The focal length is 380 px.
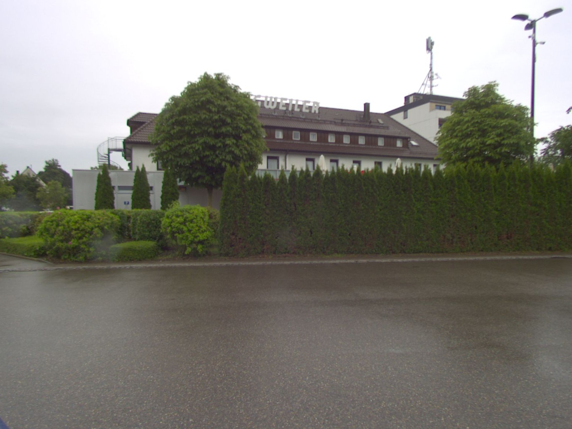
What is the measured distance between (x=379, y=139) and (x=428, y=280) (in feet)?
96.8

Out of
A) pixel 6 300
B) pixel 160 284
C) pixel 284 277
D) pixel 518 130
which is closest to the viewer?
pixel 6 300

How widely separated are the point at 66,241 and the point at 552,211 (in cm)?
1642

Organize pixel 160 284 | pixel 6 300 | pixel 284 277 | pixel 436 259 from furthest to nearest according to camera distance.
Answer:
pixel 160 284
pixel 284 277
pixel 436 259
pixel 6 300

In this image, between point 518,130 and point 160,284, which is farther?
point 518,130

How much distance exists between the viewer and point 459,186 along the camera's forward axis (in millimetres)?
13176

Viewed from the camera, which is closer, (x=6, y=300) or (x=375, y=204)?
(x=6, y=300)

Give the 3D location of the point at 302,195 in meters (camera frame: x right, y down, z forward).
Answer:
(0.55, -0.62, 12.82)

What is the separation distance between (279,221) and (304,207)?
958mm

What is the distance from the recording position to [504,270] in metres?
13.2

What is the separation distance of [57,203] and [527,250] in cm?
4430

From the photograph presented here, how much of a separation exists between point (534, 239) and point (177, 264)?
1195 cm

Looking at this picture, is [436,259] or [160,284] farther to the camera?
[160,284]

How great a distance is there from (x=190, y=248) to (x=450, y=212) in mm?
8766

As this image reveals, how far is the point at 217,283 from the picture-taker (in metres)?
12.6

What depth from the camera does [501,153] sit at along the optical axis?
15216 millimetres

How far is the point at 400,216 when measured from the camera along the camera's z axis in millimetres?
13021

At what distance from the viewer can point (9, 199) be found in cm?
2065

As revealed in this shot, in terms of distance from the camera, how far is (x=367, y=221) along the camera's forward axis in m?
12.9

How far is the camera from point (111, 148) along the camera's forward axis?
34.1m

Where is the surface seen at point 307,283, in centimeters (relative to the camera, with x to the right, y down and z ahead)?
(70, 222, 1269)

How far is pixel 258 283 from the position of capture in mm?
12653

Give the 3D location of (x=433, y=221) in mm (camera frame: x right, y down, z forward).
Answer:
(5015, 237, 13105)
